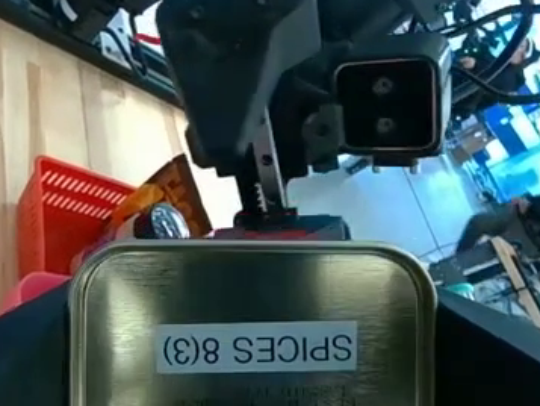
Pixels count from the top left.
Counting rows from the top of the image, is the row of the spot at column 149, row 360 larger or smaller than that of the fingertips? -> The row number is larger for the spot at column 149, row 360.
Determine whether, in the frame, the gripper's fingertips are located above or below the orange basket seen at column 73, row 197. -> The gripper's fingertips appear below the orange basket seen at column 73, row 197 in the frame.
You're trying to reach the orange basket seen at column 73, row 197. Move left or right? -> Easy: left.
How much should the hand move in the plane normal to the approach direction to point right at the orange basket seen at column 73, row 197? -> Shift 13.6 centimeters left and 8.8 centimeters down.
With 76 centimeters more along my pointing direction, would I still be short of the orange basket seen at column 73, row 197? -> nope
